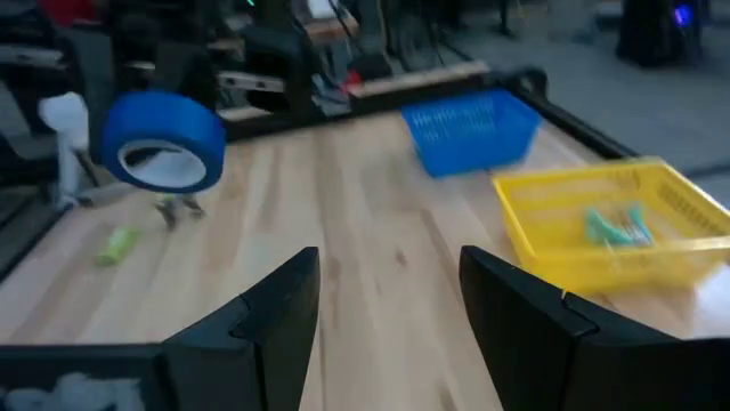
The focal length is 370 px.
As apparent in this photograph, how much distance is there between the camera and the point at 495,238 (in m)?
0.367

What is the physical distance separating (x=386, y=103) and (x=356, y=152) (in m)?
0.153

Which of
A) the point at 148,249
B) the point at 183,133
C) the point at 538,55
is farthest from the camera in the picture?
the point at 538,55

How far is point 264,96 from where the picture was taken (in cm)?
26.4

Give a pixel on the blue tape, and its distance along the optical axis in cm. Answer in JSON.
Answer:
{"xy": [163, 144], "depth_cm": 18.9}

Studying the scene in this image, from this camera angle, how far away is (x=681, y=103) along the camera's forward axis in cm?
228.5

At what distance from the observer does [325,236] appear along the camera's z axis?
408 mm

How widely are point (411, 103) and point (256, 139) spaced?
0.285 m

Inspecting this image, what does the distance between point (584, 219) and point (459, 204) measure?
12.4 cm

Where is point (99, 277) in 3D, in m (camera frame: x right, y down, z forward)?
(-0.288, 0.082, 0.404)

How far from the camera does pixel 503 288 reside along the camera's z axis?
80 millimetres

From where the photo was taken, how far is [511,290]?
0.077 meters

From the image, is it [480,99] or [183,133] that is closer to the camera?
[183,133]

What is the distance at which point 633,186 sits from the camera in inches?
13.59

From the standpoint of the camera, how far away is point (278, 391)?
69 mm

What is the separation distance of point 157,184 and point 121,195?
0.422 m

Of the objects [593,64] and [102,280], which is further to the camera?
[593,64]

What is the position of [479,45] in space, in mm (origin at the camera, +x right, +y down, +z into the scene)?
(1202, -1621, 3781)
